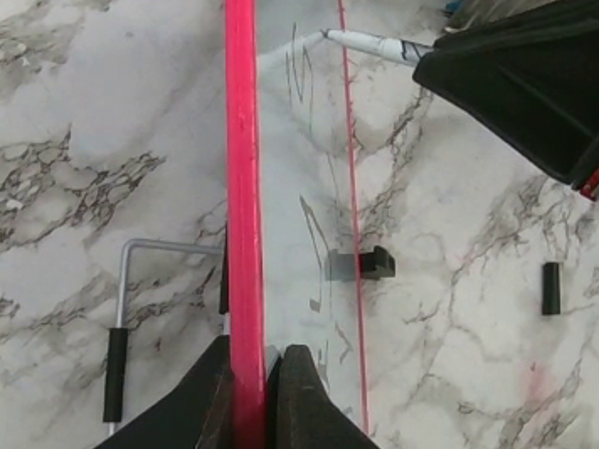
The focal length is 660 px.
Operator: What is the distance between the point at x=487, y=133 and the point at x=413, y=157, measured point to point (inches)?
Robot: About 2.9 in.
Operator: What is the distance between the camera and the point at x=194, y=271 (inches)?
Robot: About 15.6 in.
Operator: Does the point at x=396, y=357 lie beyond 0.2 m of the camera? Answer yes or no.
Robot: Yes.
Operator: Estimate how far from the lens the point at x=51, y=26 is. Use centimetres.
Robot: About 39.9 cm.
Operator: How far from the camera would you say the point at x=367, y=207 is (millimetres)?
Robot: About 457 mm.
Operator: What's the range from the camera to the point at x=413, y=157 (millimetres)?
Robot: About 483 mm.
